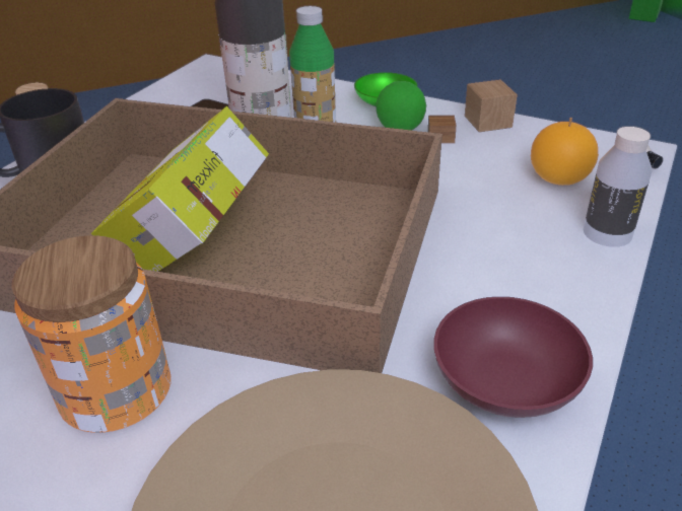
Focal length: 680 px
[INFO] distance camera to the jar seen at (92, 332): 458mm
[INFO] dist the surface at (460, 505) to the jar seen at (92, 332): 274mm
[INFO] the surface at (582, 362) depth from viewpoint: 529mm
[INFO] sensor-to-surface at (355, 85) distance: 964mm
